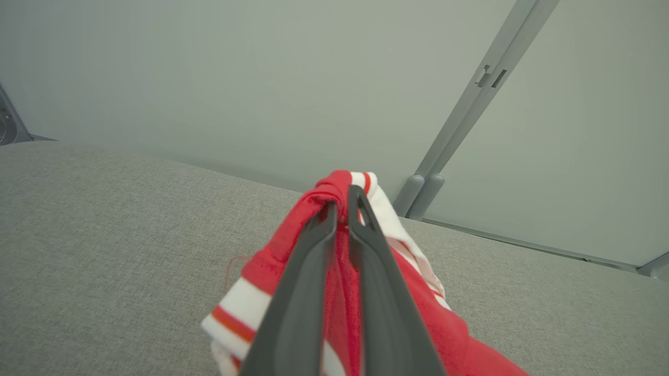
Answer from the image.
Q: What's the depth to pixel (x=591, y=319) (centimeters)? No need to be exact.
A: Roughly 25 cm.
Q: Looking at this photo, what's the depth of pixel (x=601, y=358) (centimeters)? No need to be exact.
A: Roughly 21 cm.
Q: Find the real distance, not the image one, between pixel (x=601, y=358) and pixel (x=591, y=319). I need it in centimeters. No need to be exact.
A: Roughly 5 cm.
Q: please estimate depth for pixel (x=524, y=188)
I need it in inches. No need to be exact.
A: Roughly 25 in.
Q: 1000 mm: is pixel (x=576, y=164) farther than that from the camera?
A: Nope.
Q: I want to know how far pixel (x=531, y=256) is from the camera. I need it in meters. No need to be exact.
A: Roughly 0.31 m.
